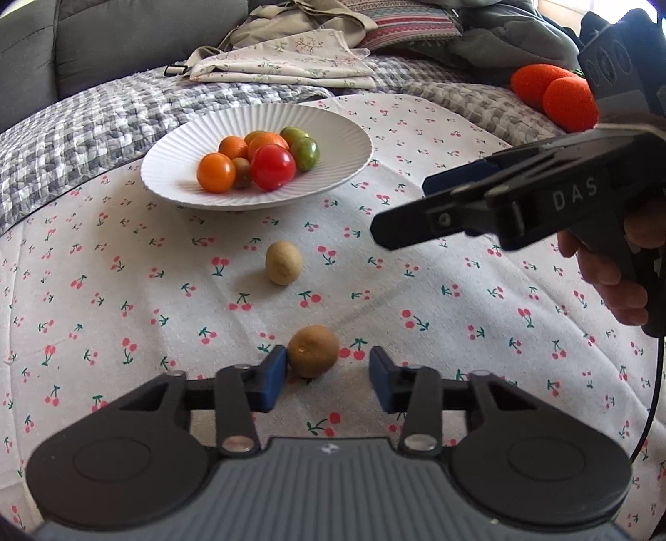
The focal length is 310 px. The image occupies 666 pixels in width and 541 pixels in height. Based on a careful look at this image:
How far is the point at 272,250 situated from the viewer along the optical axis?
19.4 centimetres

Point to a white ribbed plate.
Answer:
(175,167)

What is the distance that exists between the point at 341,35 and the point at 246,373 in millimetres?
665

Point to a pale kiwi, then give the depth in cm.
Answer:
[283,262], 18.9 cm

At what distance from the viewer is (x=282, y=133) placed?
0.280 meters

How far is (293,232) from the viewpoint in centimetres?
23.7

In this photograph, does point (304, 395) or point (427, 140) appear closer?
point (304, 395)

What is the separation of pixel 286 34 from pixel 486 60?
0.444 metres

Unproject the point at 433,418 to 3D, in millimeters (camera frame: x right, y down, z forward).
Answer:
(26, 35, 70)

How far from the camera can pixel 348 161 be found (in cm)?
25.5

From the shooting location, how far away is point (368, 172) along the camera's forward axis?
0.996 ft

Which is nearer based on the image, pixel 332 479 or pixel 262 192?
pixel 332 479

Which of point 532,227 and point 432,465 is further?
point 532,227

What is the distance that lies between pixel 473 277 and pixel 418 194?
10.8 centimetres

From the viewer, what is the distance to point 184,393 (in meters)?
0.080

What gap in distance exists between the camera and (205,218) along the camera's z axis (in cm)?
24.0

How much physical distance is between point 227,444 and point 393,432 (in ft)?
0.347

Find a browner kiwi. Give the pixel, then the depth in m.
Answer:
(313, 352), 0.142 m

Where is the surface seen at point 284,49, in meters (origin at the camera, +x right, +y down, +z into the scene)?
(-0.087, -0.457, 0.486)

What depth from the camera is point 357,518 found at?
0.041 meters
